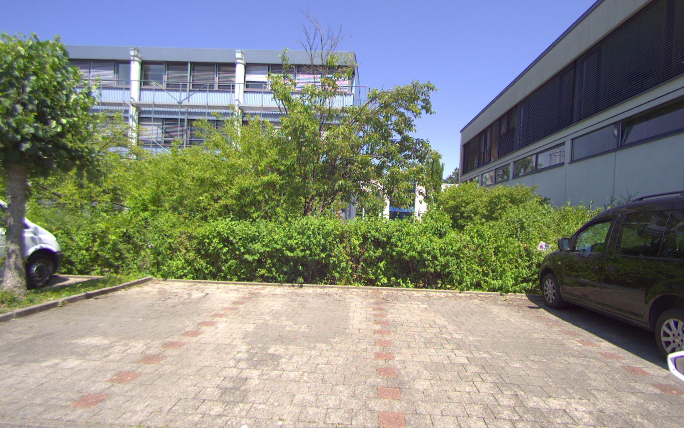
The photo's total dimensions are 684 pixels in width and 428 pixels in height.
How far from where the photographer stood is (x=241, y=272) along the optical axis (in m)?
7.90

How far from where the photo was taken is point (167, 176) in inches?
390

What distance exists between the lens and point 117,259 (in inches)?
321

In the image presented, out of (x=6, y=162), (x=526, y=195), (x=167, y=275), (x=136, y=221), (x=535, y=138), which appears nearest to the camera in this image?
(x=6, y=162)

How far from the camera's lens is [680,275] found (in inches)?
143

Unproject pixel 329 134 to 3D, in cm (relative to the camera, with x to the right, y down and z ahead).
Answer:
(-36, -184, 823)

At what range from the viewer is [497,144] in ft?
74.1

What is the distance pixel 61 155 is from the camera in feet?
18.4

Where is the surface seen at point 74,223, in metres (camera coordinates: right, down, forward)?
(-6.19, 0.14, 8.02)

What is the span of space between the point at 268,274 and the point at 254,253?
0.53m

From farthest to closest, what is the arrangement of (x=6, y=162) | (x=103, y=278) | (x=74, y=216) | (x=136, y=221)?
(x=136, y=221) → (x=74, y=216) → (x=103, y=278) → (x=6, y=162)

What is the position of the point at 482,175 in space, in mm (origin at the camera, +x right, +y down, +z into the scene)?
(10189, -2895, 25895)

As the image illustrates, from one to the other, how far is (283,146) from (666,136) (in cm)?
1042

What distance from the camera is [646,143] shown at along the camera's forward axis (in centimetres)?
1023

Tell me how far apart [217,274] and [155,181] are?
4.15 m

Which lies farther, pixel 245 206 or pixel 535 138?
pixel 535 138

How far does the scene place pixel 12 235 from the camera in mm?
6086

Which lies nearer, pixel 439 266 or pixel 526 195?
pixel 439 266

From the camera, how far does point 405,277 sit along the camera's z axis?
302 inches

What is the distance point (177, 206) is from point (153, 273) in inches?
98.8

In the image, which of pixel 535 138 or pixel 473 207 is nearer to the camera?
pixel 473 207

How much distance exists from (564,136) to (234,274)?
46.0ft

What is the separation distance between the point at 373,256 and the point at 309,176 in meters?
3.66
